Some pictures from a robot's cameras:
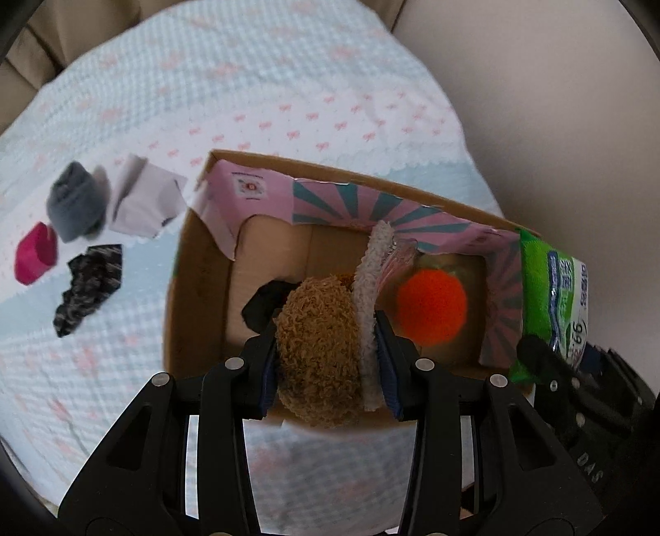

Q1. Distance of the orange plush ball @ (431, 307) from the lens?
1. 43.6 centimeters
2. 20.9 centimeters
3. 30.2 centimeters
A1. 2

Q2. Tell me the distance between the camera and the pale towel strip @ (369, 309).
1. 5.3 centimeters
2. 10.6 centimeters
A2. 2

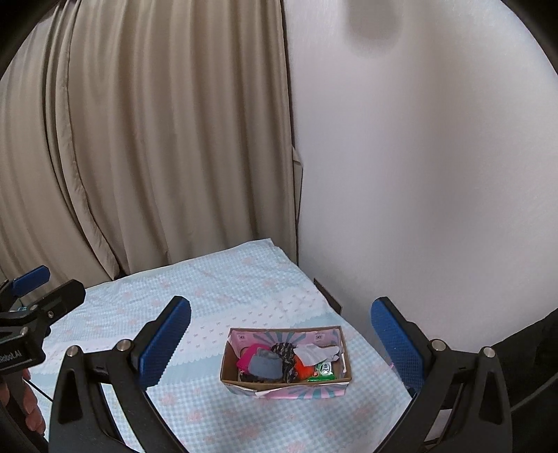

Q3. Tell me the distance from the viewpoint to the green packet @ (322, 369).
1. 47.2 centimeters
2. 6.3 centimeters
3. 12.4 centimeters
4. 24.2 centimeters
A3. 1

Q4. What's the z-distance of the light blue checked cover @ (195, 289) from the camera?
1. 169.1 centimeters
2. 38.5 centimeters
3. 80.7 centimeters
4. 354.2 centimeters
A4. 3

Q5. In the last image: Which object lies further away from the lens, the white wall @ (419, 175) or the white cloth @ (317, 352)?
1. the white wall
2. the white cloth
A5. 2

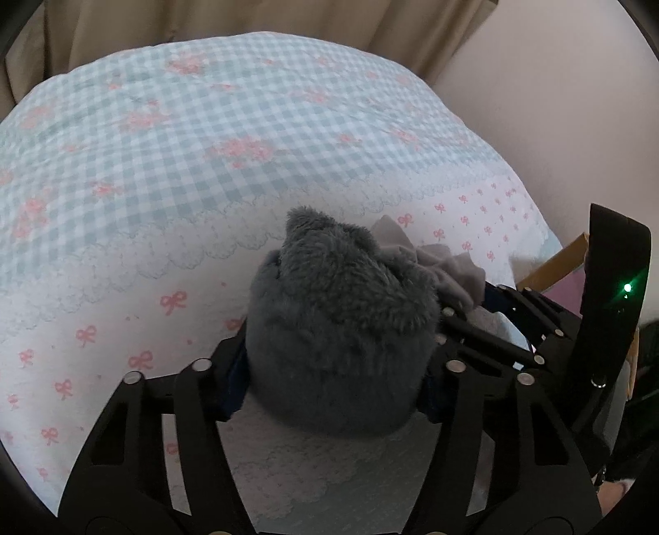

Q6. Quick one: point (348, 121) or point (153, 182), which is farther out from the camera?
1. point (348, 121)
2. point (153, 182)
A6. 1

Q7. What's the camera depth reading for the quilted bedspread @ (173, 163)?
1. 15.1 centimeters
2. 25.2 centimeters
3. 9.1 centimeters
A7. 1

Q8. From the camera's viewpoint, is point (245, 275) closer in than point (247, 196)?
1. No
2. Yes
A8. 2

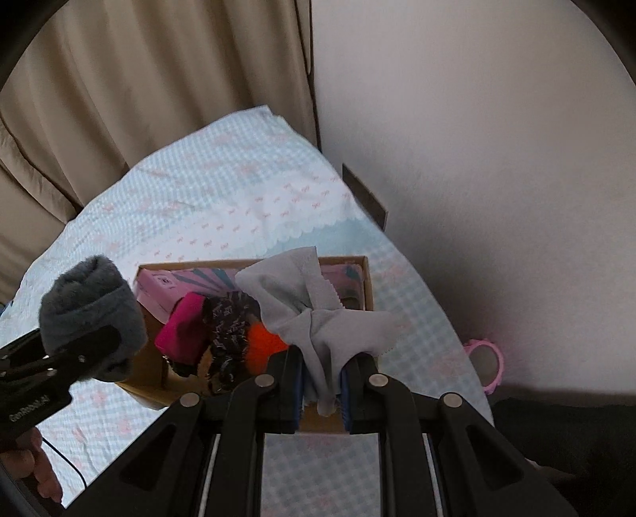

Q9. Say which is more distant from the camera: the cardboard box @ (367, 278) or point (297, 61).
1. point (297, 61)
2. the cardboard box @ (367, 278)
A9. 1

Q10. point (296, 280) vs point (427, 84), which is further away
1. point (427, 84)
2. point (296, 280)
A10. 1

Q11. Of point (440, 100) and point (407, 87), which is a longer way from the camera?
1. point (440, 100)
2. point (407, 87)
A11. 2

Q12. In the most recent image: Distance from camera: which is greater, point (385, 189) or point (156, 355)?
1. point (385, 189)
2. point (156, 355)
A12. 1

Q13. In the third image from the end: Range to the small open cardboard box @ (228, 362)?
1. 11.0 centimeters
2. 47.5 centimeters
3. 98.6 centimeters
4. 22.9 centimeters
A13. 2

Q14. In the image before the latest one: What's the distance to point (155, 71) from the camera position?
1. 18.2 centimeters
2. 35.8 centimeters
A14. 1

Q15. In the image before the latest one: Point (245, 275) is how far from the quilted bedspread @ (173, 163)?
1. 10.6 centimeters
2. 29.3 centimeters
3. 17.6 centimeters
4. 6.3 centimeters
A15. 1

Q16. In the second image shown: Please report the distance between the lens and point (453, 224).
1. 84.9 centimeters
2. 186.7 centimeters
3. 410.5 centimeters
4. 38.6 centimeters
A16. 4

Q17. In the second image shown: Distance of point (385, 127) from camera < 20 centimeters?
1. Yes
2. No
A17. 2

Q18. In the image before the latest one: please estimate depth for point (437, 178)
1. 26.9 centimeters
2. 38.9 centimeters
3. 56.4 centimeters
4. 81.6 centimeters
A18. 1

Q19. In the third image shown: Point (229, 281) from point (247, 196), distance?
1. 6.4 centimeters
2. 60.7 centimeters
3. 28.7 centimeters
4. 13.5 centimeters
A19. 1

